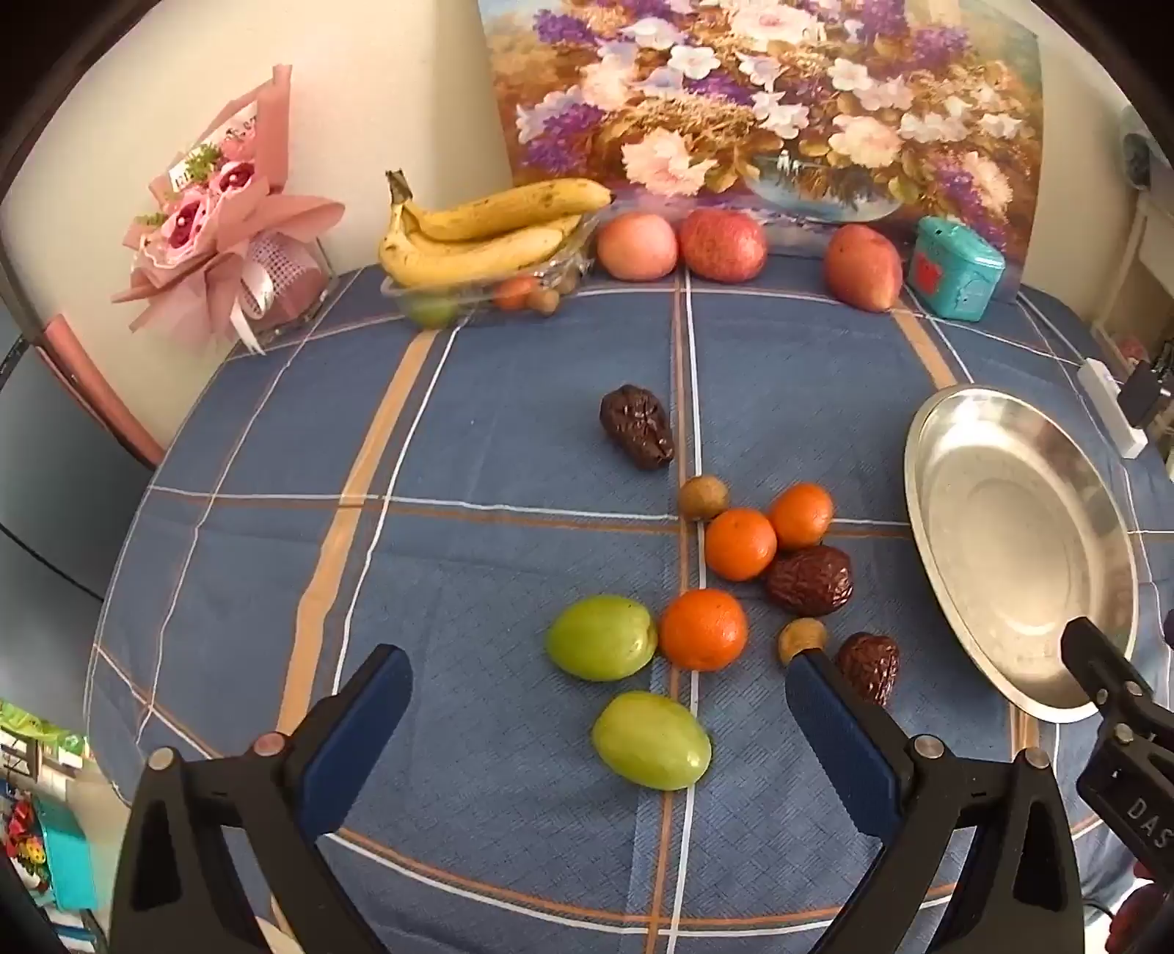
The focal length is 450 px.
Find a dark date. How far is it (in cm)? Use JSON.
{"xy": [633, 419], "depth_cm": 25.4}
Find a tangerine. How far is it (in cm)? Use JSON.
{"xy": [703, 624], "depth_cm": 18.4}
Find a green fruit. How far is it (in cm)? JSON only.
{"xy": [650, 740], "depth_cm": 16.1}
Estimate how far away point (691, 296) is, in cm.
34.1
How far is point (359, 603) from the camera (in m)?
0.243
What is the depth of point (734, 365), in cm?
29.3
